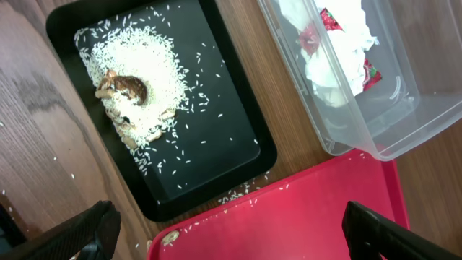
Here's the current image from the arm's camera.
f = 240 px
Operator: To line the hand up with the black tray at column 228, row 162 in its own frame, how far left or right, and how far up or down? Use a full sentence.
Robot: The alignment correction needed for the black tray at column 228, row 162 in the gripper's frame is 0.4 centimetres left and 11.8 centimetres down.
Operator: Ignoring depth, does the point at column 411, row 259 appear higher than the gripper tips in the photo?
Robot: No.
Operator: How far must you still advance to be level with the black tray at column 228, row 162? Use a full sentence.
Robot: Counting only the direction the gripper points, the black tray at column 228, row 162 is ahead of the jaw tips by 21.5 centimetres.
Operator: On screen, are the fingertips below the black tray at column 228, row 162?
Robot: Yes.
